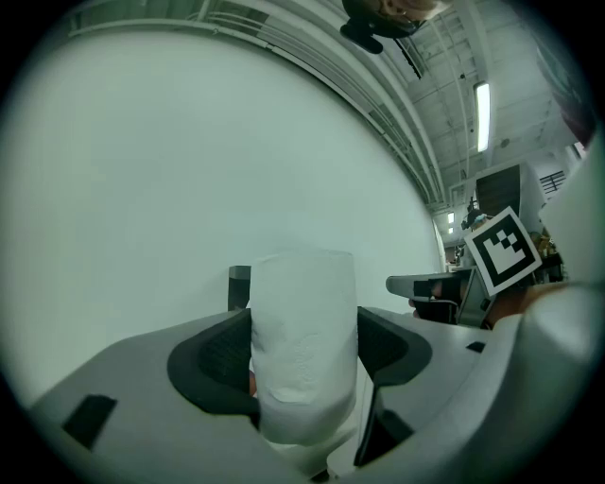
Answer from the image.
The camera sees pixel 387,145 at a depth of 149 cm.
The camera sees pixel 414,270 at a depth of 101 cm.
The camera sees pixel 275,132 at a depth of 39 cm.
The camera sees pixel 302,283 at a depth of 7 cm.
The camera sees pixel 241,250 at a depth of 29 cm.
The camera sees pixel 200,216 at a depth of 25 cm.
